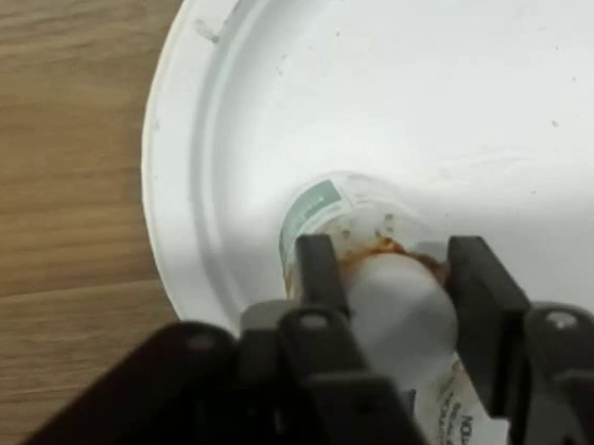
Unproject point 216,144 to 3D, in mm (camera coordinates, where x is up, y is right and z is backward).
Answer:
(25, -26, -245)

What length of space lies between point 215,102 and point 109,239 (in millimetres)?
64

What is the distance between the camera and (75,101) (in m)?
0.25

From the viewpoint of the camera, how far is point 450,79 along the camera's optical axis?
252mm

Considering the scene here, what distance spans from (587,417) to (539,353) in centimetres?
2.4

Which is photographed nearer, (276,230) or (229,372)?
(229,372)

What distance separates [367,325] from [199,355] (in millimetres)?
58

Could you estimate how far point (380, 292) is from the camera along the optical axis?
166 mm

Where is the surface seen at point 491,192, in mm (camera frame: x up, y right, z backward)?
(10, 64, -262)

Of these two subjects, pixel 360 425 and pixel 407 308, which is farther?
pixel 407 308

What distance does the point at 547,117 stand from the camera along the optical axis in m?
0.26

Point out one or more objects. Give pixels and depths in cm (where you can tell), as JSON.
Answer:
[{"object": "bottle", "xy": [316, 208]}, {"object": "plate", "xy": [557, 39], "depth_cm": 24.9}]

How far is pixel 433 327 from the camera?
0.543 ft

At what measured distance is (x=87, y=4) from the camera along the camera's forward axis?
0.24 metres

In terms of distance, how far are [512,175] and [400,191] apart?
0.04 m

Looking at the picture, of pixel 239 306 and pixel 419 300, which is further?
pixel 239 306

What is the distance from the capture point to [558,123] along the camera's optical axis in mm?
256

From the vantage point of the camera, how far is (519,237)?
0.27 m
